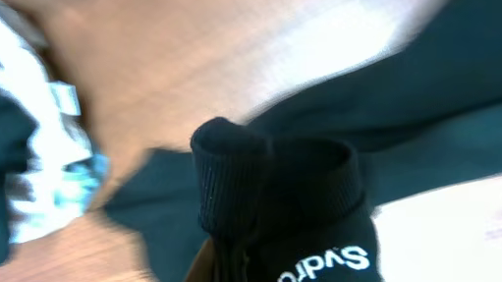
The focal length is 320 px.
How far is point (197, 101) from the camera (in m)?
0.40
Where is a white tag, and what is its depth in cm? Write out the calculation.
Location: (63, 89)
Opposite edges: (61, 81), (72, 115)
Apparent span = sqrt((72 - 61)^2 + (115 - 81)^2) = 36 px
True span: about 4.2 cm
Distance = focal length * true span / apparent span = 320 * 4.2 / 36 = 37.3 cm
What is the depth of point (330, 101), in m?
0.35
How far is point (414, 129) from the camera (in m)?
0.33
